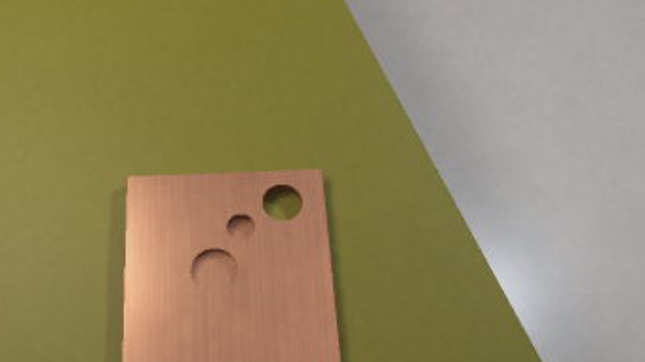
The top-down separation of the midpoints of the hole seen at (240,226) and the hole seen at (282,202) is 3 centimetres.
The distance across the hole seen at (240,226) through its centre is 2 centimetres.
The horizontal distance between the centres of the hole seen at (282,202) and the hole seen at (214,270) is 6 centimetres.
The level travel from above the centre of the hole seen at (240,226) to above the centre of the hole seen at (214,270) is 3 centimetres.
